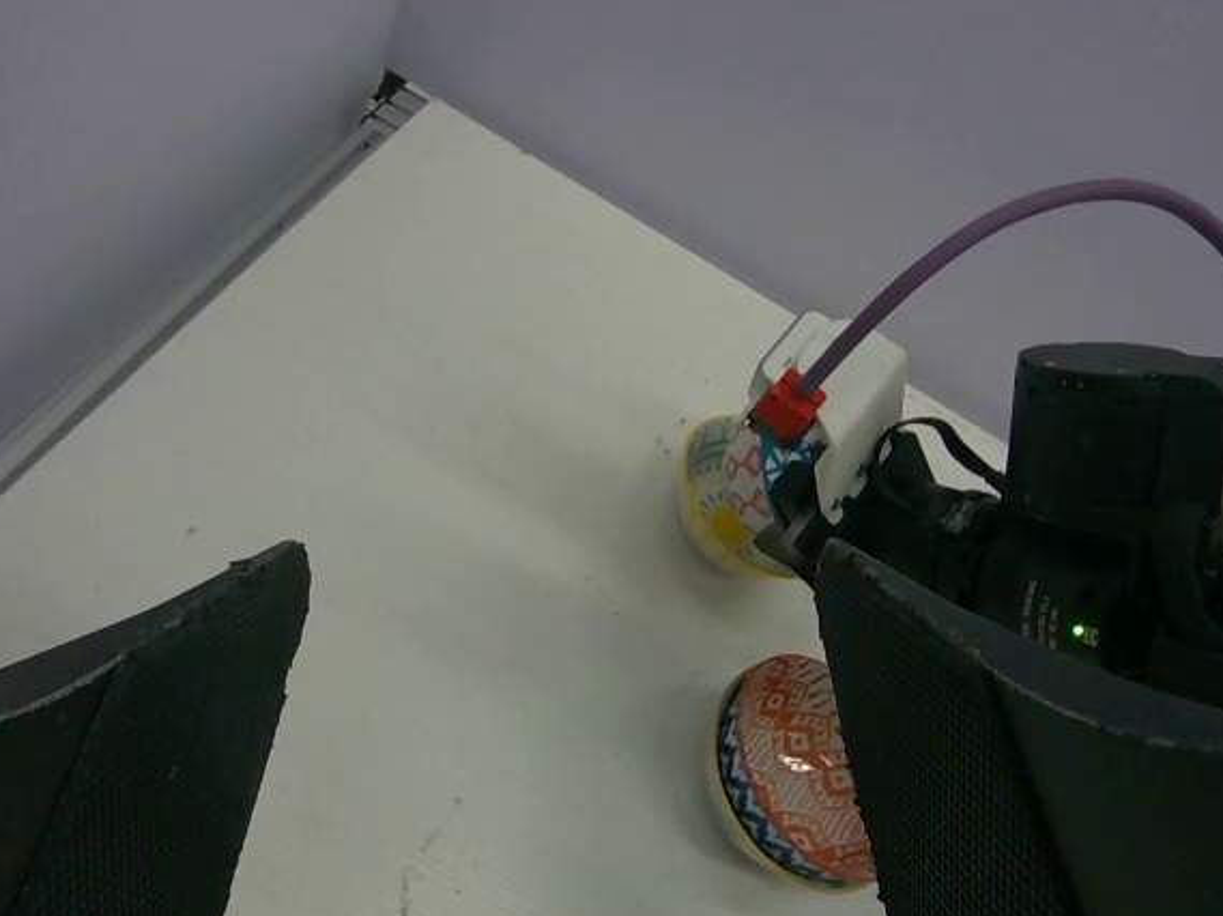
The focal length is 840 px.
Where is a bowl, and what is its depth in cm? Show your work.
Position in the image: (783, 792)
Edge pixels: (754, 666), (806, 886)
Span in pixels = sqrt((806 - 754)**2 + (886 - 666)**2) = 226 px
Actual span ~ 10.5 cm
Depth = focal length * actual span / span in pixels = 840 * 10.5 / 226 = 39.0 cm
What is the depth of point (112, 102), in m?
0.415
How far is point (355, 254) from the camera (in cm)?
58.5
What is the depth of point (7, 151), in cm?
36.4
